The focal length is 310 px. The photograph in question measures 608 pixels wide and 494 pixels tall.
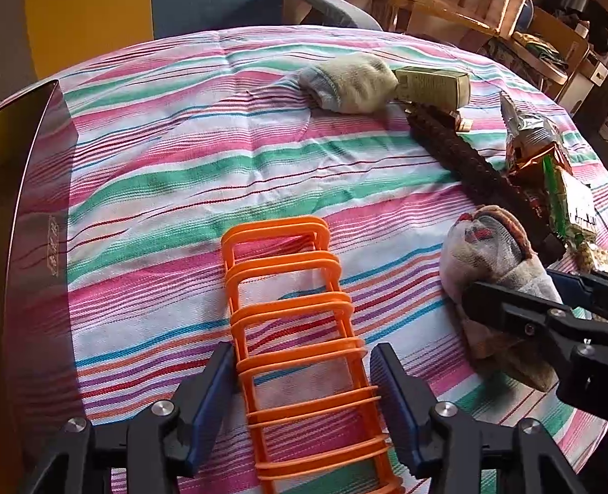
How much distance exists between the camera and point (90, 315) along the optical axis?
0.392ft

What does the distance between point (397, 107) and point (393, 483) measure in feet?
0.905

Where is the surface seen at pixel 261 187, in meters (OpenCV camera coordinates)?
(-0.025, -0.035, 0.175)

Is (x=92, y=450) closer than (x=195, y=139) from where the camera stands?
Yes

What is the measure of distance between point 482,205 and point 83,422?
24.6 cm

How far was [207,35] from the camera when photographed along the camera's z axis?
303 mm

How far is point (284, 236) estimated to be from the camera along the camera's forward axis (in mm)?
155

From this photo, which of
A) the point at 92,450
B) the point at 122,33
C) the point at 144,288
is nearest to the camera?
the point at 92,450

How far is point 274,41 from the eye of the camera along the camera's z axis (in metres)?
0.302

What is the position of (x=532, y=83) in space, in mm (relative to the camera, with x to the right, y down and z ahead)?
(1295, -964, 1211)

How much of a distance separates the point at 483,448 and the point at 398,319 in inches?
3.15

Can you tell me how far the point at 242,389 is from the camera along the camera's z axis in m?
0.101

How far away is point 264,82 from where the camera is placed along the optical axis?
23.9 centimetres

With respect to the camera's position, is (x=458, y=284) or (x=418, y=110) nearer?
(x=458, y=284)

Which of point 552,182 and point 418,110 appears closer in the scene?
point 552,182

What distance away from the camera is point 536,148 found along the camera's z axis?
0.183 metres

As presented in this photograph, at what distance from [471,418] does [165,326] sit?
12.2 centimetres

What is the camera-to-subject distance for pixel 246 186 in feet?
0.570

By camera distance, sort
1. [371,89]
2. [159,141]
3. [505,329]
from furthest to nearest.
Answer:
[371,89] → [159,141] → [505,329]

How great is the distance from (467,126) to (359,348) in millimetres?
233

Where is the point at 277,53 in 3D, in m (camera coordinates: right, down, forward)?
(-0.028, -0.206, 0.279)

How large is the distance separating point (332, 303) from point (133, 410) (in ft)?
0.310

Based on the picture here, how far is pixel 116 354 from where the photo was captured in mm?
112
